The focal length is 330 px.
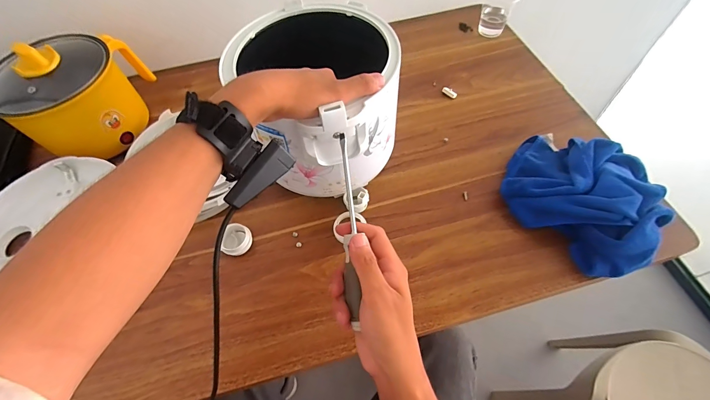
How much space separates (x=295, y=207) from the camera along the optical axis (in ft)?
1.558

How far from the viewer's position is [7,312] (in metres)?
0.177

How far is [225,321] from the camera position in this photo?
15.47 inches

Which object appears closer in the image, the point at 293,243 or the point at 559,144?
the point at 293,243

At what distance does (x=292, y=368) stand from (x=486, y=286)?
250 millimetres

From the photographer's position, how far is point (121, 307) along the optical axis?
0.714 feet

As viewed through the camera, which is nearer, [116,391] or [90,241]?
[90,241]

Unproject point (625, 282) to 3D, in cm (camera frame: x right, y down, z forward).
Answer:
(91.2, 27.9, 109.8)

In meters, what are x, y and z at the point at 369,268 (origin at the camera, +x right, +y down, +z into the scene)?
(0.012, 0.058, 0.278)

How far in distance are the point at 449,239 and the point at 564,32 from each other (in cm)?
92.1

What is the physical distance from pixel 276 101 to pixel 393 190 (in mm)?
246

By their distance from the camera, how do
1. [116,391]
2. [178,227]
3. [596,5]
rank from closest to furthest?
[178,227] < [116,391] < [596,5]

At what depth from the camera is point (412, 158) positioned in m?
0.508

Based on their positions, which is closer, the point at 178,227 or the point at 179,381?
the point at 178,227

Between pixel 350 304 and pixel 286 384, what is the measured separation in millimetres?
721

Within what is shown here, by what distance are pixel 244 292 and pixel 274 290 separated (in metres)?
0.038

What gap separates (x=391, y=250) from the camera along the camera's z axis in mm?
305

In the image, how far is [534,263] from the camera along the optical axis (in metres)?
0.414

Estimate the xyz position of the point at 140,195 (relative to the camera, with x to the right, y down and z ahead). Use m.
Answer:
(-0.143, -0.003, 0.217)

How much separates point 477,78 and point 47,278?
637 millimetres

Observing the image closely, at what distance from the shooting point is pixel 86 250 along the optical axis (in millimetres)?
194

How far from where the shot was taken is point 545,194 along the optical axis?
1.349 ft

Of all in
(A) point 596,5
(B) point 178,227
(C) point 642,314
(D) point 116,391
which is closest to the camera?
(B) point 178,227
